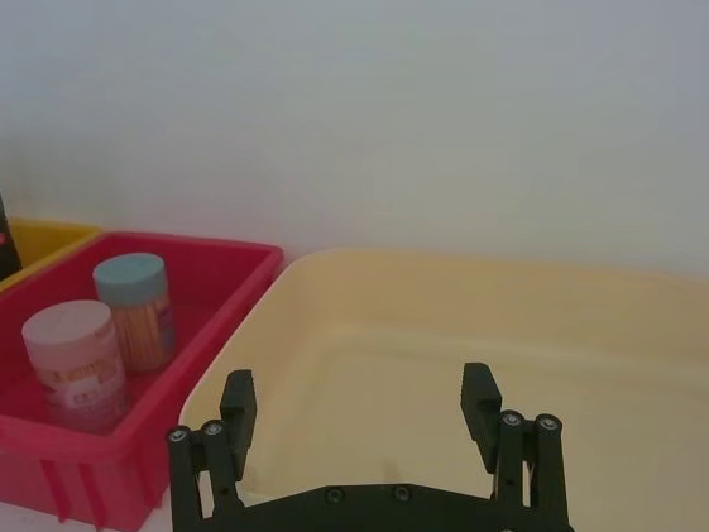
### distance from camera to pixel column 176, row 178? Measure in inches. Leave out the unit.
17.5

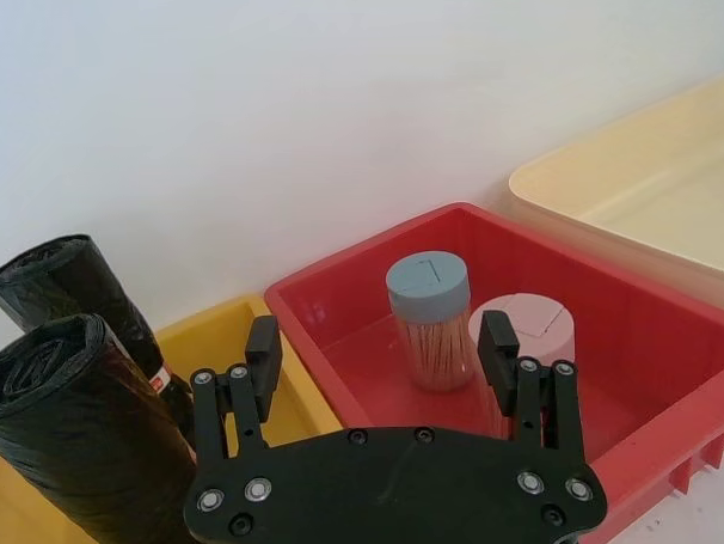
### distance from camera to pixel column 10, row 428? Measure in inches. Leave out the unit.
5.2

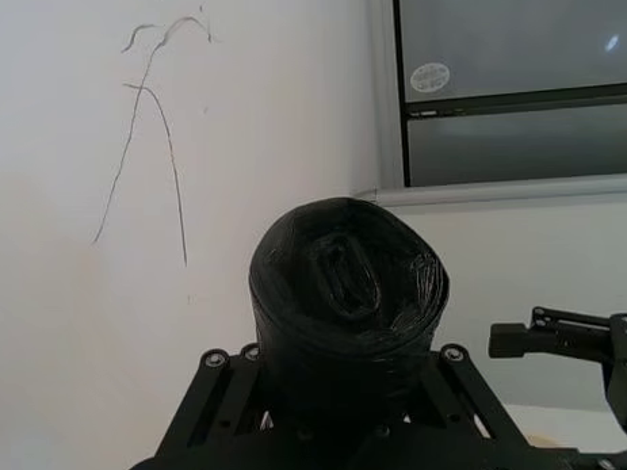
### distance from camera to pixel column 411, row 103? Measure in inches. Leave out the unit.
42.4

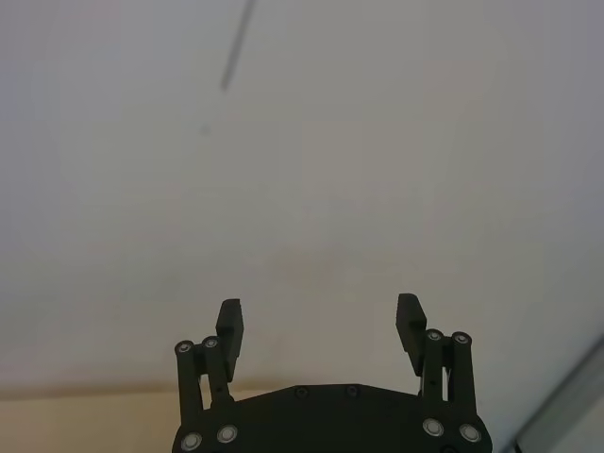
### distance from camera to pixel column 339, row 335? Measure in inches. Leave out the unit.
10.8

